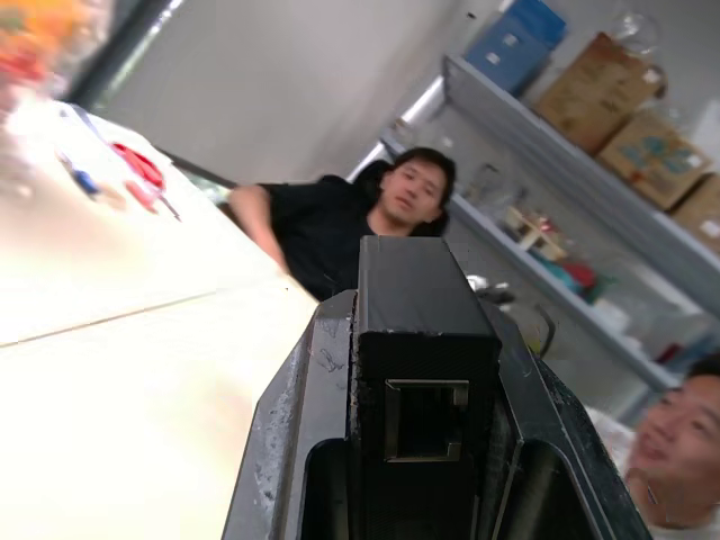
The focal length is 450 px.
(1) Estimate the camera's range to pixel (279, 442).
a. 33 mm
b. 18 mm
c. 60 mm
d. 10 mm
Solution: c.
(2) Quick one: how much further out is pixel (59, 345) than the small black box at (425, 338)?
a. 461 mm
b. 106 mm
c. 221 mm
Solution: c.
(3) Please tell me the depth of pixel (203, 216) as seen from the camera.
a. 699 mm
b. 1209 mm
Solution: a.
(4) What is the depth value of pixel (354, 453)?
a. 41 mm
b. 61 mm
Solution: b.
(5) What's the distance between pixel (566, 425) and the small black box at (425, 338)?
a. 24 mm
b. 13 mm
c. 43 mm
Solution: a.
